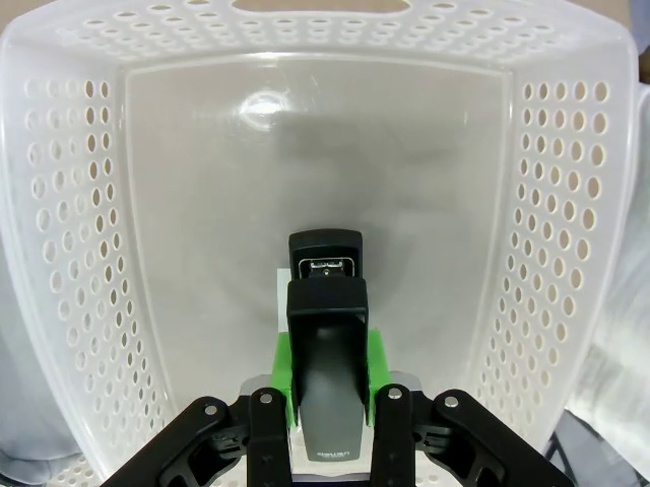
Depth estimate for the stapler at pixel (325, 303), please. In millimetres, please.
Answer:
117
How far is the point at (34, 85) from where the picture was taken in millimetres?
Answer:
88
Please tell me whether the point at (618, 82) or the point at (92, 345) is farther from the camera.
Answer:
point at (92, 345)
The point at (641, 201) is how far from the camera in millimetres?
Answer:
186
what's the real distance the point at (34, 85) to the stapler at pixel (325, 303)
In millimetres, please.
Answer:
128
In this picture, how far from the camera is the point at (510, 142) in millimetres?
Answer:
157
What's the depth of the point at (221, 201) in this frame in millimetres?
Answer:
163
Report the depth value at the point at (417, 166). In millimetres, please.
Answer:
162
